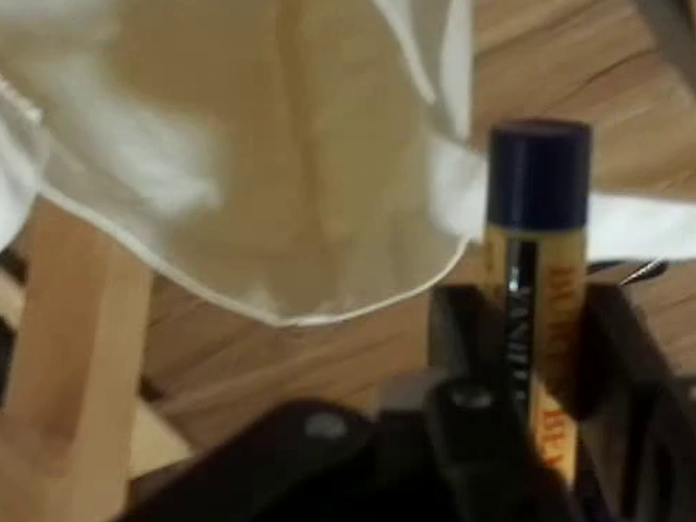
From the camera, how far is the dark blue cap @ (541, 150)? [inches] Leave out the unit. 6.2
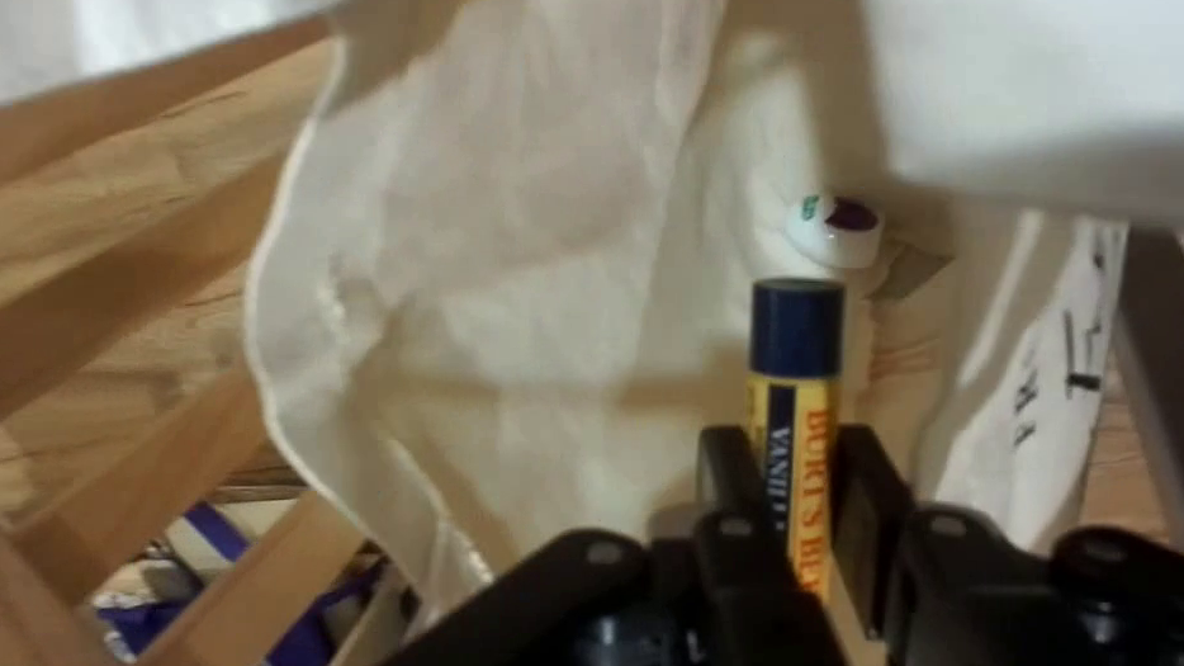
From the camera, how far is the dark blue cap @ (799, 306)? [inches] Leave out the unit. 6.3
